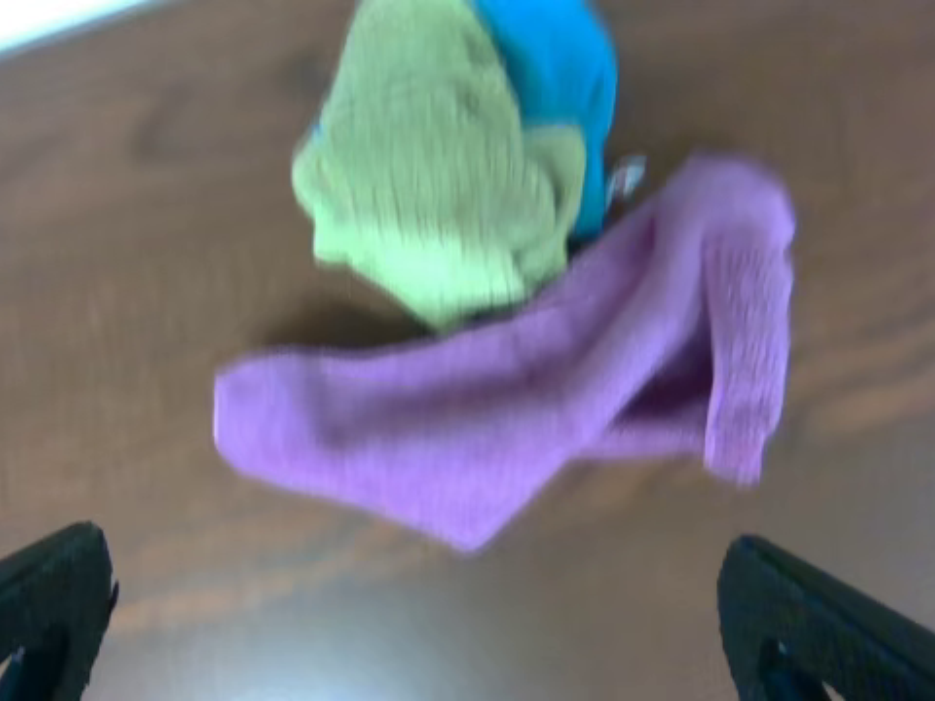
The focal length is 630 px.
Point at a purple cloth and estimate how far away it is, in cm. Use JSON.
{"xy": [423, 431], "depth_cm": 25.6}
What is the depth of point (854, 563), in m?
0.284
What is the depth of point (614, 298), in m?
0.273
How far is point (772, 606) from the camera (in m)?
0.081
